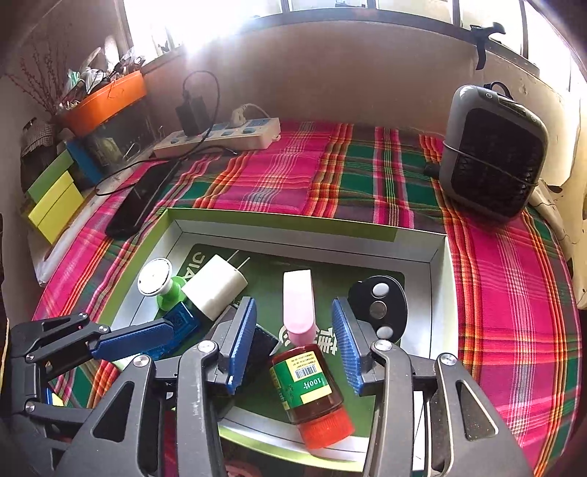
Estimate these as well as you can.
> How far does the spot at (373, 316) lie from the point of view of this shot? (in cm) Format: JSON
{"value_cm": 11.9}
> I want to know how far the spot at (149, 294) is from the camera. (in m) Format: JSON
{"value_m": 0.138}
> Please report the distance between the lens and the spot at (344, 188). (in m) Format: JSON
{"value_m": 0.233}
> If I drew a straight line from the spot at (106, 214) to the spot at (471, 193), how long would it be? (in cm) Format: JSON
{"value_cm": 51.7}
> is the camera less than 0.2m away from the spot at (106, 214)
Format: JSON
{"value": false}
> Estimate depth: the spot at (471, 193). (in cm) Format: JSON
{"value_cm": 17.4}
